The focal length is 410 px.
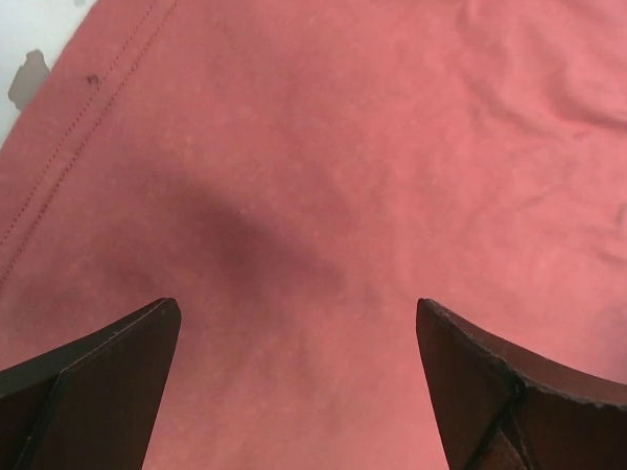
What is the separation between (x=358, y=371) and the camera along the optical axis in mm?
208

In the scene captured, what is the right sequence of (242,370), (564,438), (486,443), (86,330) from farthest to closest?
(242,370)
(86,330)
(486,443)
(564,438)

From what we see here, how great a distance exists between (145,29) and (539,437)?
0.167 m

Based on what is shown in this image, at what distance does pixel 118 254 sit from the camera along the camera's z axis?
0.525 feet

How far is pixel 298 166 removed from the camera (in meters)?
0.176

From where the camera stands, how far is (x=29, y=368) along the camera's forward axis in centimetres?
8.5

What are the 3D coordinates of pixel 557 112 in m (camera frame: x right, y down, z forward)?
(0.132, -0.066, 0.217)

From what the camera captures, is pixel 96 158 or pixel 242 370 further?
pixel 242 370

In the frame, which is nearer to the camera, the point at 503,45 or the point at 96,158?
the point at 96,158

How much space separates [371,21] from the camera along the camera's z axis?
174 millimetres

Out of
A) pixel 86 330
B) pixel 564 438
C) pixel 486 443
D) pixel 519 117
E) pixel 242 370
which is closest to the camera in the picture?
pixel 564 438

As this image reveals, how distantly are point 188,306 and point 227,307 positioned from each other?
0.054ft

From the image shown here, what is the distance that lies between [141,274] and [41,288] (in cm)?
3.6

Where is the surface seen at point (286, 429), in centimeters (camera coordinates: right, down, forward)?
(-1.3, 9.7, 20.1)

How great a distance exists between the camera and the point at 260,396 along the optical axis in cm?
19.2

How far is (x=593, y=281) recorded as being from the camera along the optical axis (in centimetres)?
25.3

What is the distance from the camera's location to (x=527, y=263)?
0.231 metres

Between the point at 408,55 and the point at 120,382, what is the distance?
6.67 inches

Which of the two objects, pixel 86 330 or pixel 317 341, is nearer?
pixel 86 330

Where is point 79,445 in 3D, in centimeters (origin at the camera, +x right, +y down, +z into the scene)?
(-5.0, 4.5, 8.5)

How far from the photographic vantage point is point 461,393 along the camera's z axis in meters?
0.101

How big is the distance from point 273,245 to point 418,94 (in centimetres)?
9.7

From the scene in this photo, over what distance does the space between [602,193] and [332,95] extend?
18.1cm
